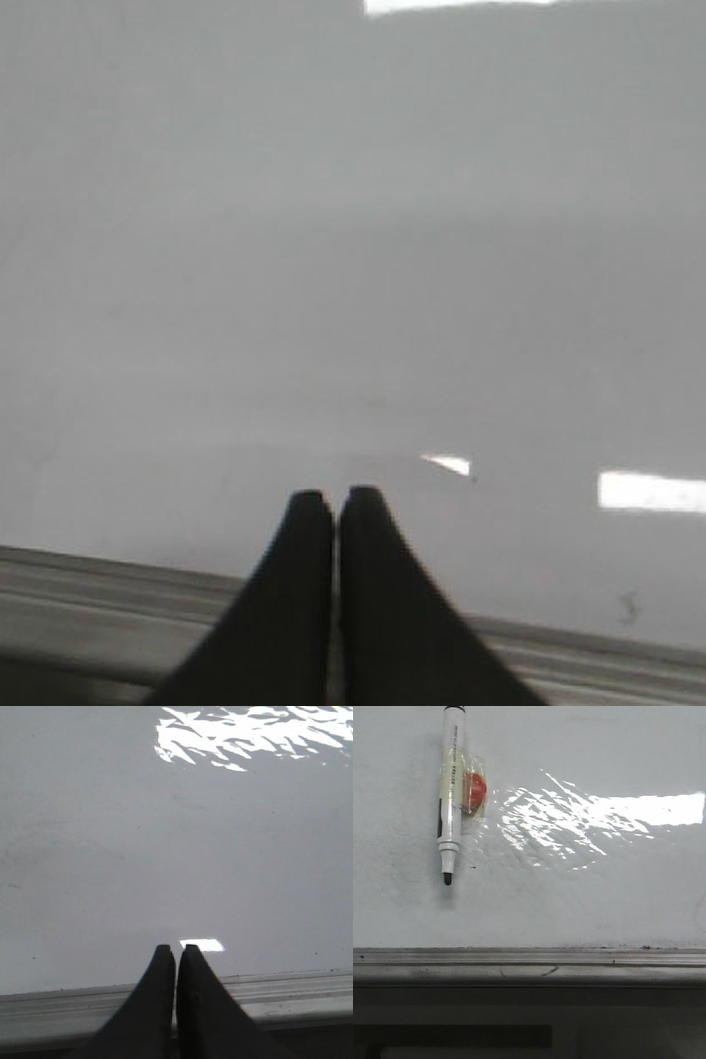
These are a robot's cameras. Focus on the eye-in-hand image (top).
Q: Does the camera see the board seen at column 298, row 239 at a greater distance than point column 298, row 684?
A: yes
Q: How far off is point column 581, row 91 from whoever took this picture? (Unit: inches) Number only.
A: 6
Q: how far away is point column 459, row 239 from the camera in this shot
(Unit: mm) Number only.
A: 161
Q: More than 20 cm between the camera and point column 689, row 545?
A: no
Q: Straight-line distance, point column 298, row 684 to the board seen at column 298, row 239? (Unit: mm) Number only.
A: 108
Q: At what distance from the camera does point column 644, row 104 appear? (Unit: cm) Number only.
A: 16
